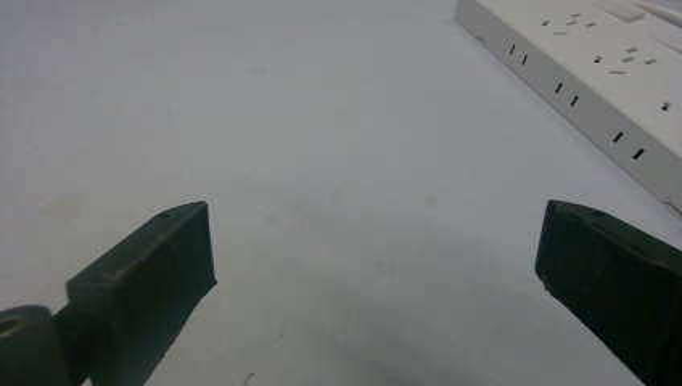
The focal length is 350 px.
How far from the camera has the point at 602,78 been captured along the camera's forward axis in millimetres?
188

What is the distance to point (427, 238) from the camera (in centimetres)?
16.1

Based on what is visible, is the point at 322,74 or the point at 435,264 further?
the point at 322,74

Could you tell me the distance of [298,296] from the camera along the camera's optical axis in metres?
0.148

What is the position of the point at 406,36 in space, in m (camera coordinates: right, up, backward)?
(0.050, 0.120, -0.267)

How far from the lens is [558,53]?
0.203 meters

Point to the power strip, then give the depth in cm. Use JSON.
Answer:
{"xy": [595, 73], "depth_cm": 19.0}

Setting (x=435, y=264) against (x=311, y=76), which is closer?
(x=435, y=264)

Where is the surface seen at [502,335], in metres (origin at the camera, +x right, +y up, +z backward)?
(0.063, -0.056, -0.135)

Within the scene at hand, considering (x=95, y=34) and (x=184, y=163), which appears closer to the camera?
(x=184, y=163)

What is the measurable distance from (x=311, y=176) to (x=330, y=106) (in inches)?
2.23

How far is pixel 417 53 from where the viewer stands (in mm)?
251

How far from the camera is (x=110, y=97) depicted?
0.239 m

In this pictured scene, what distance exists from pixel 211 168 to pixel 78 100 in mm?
127

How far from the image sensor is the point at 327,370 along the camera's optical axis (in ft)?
0.427

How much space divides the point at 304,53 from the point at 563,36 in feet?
0.557

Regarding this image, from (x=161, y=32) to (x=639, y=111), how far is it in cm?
33.1

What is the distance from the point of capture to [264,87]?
0.773 ft
